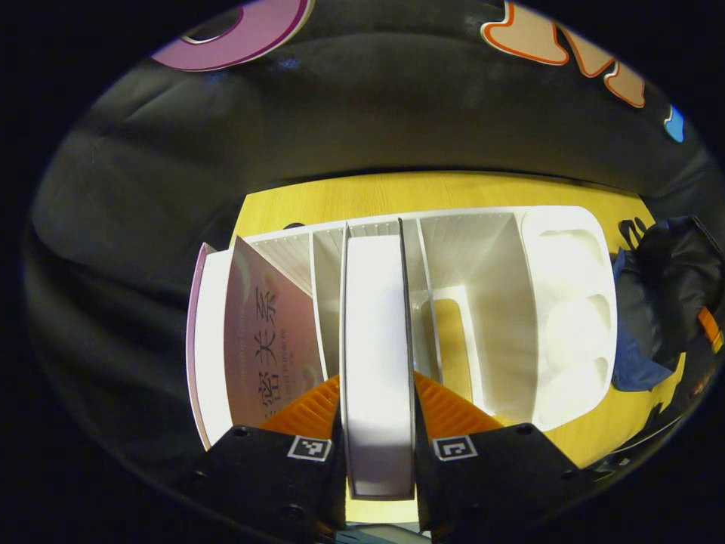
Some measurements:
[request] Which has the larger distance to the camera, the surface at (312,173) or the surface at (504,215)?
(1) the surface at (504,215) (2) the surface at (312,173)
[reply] (2) the surface at (312,173)
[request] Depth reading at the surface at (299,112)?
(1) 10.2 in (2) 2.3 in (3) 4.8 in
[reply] (1) 10.2 in
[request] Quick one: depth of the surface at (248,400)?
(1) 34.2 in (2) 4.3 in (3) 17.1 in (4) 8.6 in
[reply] (2) 4.3 in
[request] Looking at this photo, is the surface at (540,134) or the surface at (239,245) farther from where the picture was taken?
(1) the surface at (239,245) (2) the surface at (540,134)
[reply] (2) the surface at (540,134)
